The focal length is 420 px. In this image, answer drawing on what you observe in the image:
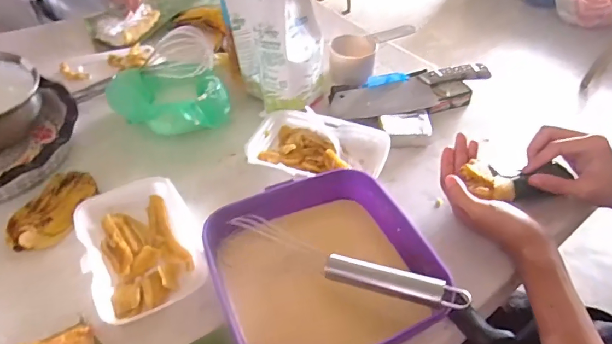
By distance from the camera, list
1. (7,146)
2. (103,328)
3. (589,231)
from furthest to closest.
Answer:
(589,231), (7,146), (103,328)

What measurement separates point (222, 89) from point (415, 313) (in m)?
0.39

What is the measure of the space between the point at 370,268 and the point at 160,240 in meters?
0.25

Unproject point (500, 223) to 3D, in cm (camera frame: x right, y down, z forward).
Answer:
(20.8, 5.5, 44.8)

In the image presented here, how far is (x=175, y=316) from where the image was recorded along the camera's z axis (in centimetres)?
43.2

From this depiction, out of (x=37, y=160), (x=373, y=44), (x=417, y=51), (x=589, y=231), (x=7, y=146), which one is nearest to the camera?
(x=37, y=160)

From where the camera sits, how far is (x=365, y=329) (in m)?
0.43

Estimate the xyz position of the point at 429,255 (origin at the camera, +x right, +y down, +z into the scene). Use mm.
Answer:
(124, 83, 421)

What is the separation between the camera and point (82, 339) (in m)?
0.39

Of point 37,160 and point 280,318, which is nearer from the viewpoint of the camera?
point 280,318

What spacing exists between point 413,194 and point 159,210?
0.32m

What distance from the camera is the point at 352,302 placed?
0.44m

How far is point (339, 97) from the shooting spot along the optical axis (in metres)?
0.66

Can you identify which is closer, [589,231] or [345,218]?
[345,218]

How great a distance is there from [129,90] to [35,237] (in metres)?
0.23

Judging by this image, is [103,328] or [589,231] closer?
[103,328]

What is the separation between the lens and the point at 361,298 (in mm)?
437

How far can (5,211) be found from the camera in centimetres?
50.8

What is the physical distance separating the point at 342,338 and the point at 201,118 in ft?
1.11

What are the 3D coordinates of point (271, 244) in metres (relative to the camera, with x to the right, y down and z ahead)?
(-0.036, 0.076, 0.444)

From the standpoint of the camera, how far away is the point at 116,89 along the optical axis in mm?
596

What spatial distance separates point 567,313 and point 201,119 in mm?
484

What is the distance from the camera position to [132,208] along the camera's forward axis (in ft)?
1.73
